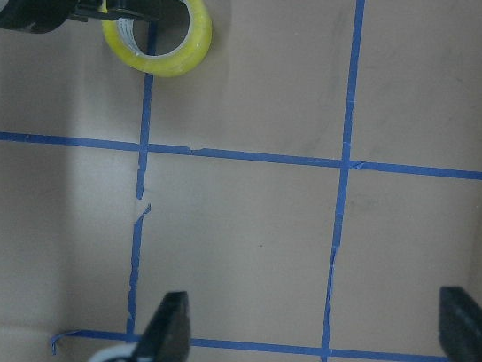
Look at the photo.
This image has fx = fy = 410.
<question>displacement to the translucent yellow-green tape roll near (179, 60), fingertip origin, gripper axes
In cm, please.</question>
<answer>12.3 cm to the left, 12.3 cm up, 29.1 cm forward</answer>
